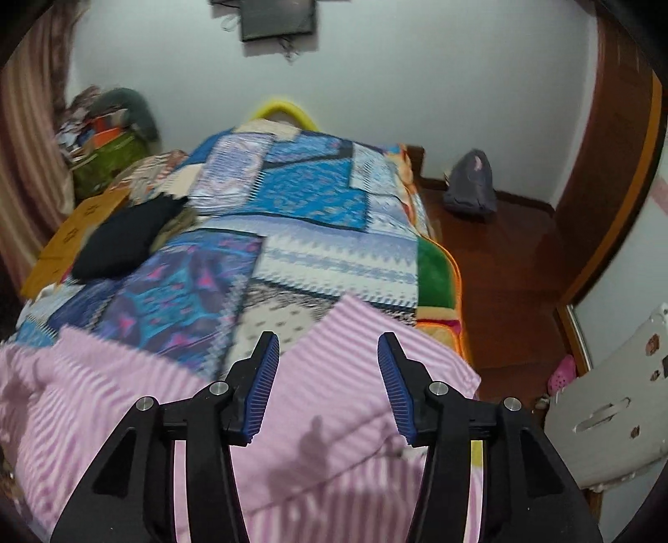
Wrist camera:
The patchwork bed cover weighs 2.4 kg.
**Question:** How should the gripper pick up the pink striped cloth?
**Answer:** Pinch a raised fold gently and lift slowly so the fabric doesn't snag or drag other things along.

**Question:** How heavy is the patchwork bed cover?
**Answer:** 2.4 kg

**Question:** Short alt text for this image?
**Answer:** Gripper jaws facing a patchwork-covered bed

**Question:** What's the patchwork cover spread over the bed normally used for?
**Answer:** It's normally used to cover a bed and keep whoever sleeps in it warm.

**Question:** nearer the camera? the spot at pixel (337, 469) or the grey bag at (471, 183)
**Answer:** the spot at pixel (337, 469)

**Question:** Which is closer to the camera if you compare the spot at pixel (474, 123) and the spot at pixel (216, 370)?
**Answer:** the spot at pixel (216, 370)

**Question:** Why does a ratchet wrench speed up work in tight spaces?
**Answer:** It turns the fastener one way and swings back freely, so you don't have to lift it off and reset it each stroke.

